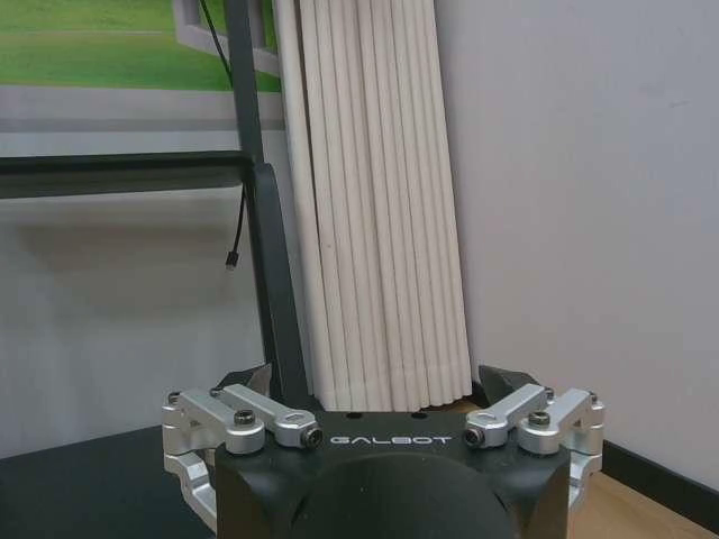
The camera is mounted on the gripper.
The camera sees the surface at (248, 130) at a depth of 33 in.
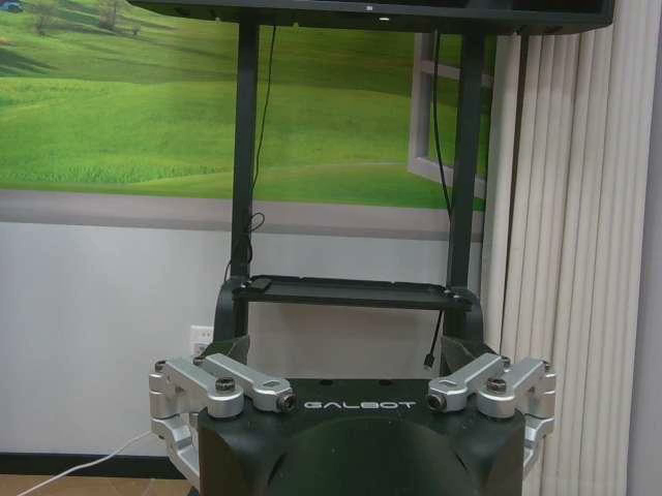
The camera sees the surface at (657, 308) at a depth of 37 in.
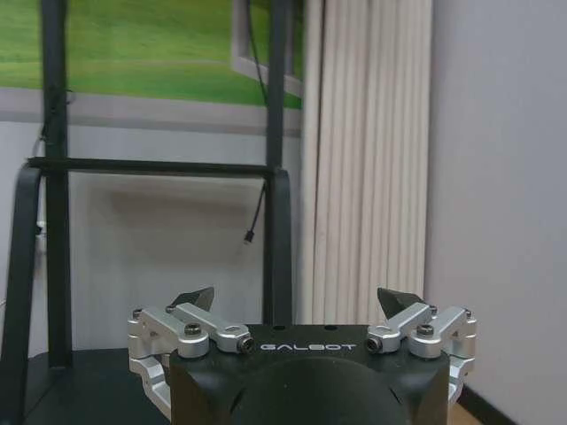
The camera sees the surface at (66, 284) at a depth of 33 in.
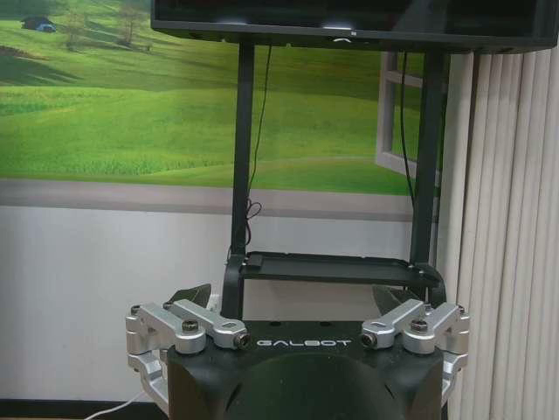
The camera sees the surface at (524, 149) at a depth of 37 in.
